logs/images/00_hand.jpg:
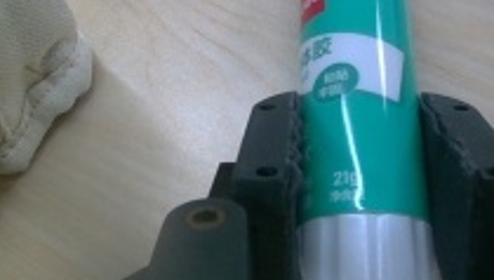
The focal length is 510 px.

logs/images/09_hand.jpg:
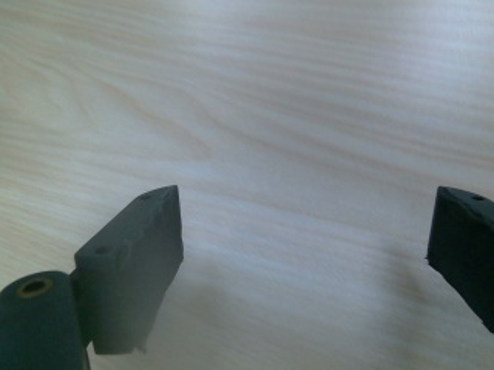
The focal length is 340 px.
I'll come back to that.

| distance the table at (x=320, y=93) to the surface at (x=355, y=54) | 3.2 centimeters. |
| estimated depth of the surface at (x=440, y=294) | 11.1 centimeters. |
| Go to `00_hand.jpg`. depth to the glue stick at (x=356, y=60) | 9.4 centimeters. |
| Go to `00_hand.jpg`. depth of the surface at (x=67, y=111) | 13.8 centimeters. |
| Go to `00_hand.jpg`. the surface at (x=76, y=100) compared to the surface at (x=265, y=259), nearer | The surface at (x=265, y=259). |
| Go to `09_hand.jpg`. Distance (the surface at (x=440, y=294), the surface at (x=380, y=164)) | 5.4 centimeters. |
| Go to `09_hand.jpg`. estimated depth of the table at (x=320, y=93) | 15.5 centimeters. |
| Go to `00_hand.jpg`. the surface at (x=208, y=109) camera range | 13.1 centimeters. |
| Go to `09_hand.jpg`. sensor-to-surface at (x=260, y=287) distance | 11.9 centimeters. |
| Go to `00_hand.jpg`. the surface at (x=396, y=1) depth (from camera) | 10.5 centimeters. |
